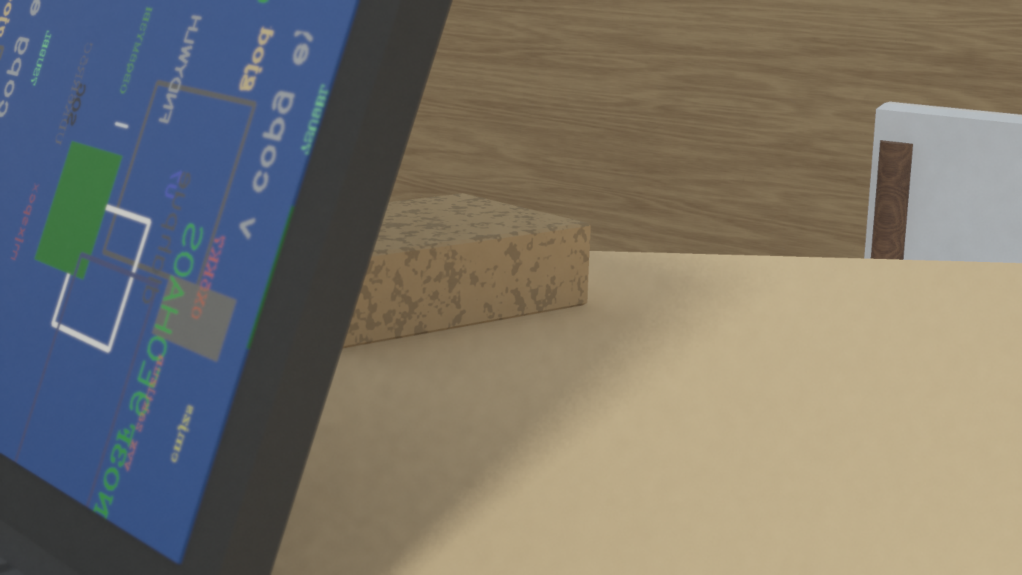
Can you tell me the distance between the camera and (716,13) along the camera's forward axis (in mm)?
2703

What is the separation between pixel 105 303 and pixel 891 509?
0.150 meters

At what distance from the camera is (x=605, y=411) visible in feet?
1.264

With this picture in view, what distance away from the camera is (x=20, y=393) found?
0.280m

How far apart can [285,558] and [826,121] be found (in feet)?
7.911

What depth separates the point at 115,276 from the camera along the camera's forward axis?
0.268m

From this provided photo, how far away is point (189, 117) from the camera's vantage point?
26.3 cm

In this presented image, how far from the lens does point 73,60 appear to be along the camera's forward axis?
0.964ft

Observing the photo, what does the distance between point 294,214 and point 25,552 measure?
69 millimetres

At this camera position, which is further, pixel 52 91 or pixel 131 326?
pixel 52 91

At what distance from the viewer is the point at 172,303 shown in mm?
255

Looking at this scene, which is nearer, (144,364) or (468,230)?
(144,364)

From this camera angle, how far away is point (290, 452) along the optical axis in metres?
0.236

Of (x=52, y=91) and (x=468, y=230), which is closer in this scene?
(x=52, y=91)

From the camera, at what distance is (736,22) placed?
2.688 m

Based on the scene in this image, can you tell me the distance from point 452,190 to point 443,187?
0.018 m

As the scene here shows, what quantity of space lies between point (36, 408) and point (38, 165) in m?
0.043

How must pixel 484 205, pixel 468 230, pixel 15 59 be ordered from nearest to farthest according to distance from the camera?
pixel 15 59, pixel 468 230, pixel 484 205

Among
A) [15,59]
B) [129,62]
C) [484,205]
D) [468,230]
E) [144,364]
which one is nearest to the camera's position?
[144,364]

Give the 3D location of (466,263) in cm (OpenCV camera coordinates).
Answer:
(-1.1, -0.6, 44.8)

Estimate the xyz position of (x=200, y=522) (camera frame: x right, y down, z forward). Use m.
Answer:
(-0.041, 0.031, 0.238)

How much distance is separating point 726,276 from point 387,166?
295 mm

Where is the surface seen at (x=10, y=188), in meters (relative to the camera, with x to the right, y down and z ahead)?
(-0.083, -0.016, 0.299)
